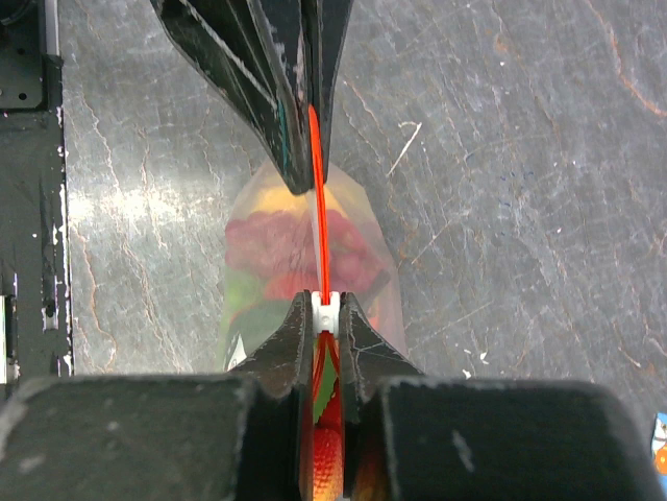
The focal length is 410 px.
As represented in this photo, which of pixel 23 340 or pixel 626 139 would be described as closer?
pixel 23 340

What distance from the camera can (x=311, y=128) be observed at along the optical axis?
137 mm

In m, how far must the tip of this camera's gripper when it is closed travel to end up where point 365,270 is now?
0.235

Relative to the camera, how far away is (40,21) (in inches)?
13.79

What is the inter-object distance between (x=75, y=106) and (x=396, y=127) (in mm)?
295

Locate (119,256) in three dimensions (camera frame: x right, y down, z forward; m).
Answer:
(-0.185, 0.004, 0.349)

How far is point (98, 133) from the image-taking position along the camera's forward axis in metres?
0.356

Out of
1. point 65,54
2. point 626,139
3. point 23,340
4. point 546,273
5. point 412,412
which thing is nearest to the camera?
point 412,412

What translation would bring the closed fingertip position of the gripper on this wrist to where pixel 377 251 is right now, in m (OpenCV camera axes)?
(0.044, -0.018, 0.239)

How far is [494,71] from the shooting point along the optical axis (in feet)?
1.428

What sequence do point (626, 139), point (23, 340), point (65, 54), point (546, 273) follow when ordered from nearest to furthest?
point (23, 340), point (65, 54), point (546, 273), point (626, 139)

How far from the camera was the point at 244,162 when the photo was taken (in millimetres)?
376

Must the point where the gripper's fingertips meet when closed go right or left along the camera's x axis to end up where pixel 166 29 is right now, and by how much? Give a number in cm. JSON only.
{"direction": "left", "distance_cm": 5.7}

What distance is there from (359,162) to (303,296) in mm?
282

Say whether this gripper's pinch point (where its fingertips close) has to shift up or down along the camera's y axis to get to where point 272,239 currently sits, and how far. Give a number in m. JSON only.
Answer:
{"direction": "up", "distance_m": 0.028}

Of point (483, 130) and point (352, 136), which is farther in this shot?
point (483, 130)

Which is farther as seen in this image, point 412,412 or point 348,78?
point 348,78

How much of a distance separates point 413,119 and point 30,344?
15.70 inches

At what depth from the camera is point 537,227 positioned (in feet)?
1.397

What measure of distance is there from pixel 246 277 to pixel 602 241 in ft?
1.248

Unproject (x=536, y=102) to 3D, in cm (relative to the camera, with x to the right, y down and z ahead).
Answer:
(22.2, -16.3, 44.1)

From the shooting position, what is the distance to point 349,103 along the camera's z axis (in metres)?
0.401

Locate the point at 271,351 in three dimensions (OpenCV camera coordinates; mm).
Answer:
(-14, 22, 91)

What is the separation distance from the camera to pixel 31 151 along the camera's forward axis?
0.344 meters

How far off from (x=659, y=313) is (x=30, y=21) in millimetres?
681

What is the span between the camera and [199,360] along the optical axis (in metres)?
0.353

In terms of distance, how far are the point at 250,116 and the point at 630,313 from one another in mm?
469
